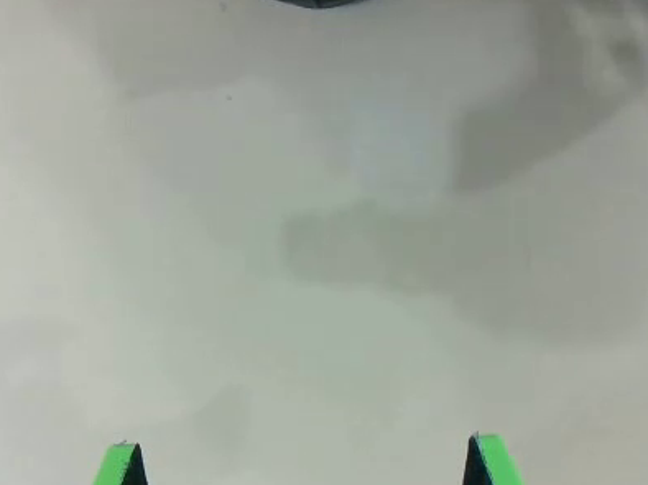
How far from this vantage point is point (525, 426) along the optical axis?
27.0 centimetres

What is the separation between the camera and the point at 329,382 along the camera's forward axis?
283 millimetres

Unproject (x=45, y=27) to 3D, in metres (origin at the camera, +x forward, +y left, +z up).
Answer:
(0.262, 0.137, 0.110)

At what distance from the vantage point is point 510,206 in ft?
0.803

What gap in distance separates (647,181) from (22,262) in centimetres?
31.6

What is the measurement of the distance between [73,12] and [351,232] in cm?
17.1

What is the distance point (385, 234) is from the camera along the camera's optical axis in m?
0.259

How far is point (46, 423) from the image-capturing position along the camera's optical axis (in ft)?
1.081

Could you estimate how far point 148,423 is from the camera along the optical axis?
31.2cm

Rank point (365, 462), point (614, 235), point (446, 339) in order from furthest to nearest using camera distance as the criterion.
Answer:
point (365, 462)
point (446, 339)
point (614, 235)

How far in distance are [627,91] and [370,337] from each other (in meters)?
0.159

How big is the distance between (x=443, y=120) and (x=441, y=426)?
145mm

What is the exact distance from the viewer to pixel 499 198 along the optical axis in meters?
0.245

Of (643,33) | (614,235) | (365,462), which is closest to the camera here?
(643,33)

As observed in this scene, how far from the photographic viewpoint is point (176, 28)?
251mm

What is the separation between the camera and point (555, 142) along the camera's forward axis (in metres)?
0.234

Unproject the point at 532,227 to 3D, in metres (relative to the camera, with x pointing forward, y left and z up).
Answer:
(0.245, -0.089, 0.007)

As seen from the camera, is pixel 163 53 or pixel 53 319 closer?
pixel 163 53

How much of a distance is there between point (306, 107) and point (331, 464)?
17.9cm

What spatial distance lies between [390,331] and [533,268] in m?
0.071

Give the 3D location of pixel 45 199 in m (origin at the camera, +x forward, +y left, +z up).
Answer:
(0.287, 0.145, 0.024)

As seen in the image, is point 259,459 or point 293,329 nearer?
point 293,329

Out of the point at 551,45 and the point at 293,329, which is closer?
the point at 551,45
